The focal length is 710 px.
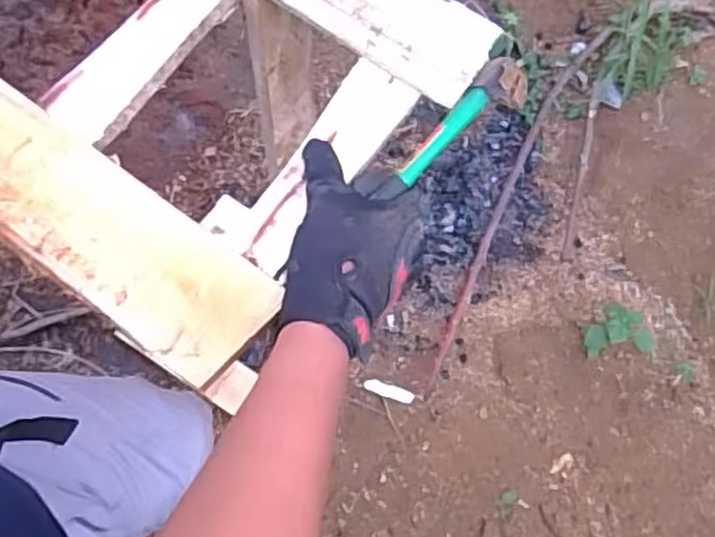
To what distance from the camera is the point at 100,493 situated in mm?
608

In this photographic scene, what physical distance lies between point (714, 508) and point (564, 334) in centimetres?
45.7

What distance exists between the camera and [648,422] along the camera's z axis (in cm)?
145.9

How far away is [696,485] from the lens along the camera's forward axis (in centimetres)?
142.8

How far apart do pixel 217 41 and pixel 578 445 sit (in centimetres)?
112.0

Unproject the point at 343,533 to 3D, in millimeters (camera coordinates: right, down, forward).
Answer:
(-27, 496, 1334)

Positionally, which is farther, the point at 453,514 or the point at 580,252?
the point at 580,252

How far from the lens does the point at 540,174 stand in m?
1.706

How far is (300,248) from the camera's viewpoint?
0.471 metres

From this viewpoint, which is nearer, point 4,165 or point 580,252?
point 4,165

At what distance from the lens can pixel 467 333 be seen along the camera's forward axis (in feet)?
4.794

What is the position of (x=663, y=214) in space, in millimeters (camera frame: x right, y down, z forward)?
(725, -127, 1646)

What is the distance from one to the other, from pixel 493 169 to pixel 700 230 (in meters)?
0.500

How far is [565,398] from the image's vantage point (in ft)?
4.761

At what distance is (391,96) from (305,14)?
9.3cm

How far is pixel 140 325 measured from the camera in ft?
1.577

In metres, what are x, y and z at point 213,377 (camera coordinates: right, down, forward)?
(-0.094, 0.071, 0.473)

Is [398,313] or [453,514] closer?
[453,514]

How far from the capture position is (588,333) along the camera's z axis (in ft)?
4.767

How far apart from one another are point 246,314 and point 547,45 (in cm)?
157.5

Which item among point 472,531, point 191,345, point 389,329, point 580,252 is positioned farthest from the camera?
point 580,252

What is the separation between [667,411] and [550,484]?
0.333m

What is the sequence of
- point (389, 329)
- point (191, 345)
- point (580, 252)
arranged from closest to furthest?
point (191, 345), point (389, 329), point (580, 252)
